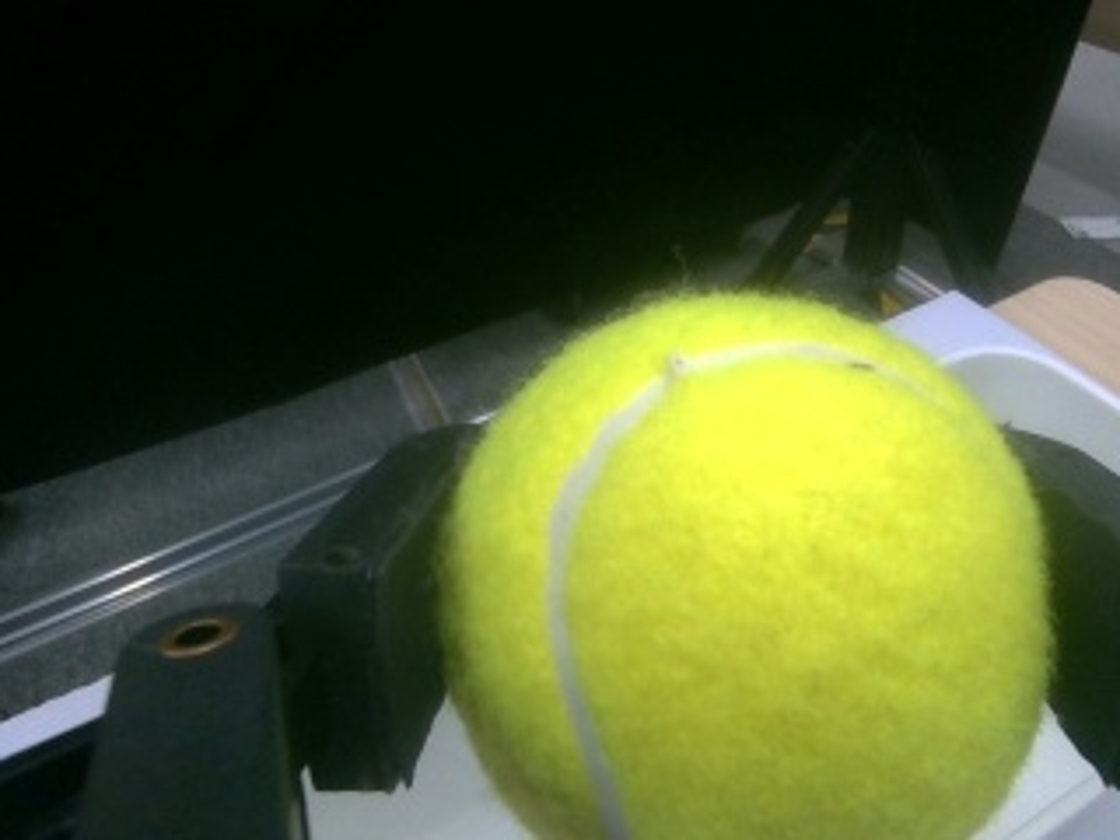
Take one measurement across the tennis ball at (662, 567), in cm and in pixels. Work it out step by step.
Physical size ≈ 5.9 cm
Endpoints: (442, 567), (1041, 567)
Apparent size = 1041 - 442 = 599 px
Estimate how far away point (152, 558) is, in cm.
109.5
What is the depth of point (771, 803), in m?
0.063
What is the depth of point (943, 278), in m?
1.531
